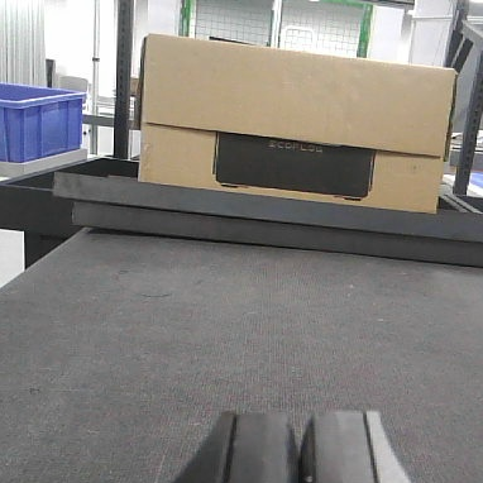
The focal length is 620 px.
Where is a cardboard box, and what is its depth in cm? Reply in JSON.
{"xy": [249, 119], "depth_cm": 91.5}
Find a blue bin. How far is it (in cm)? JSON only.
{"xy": [8, 123], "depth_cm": 143.3}
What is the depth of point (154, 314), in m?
0.64
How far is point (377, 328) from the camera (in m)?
0.67
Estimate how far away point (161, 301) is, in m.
0.68
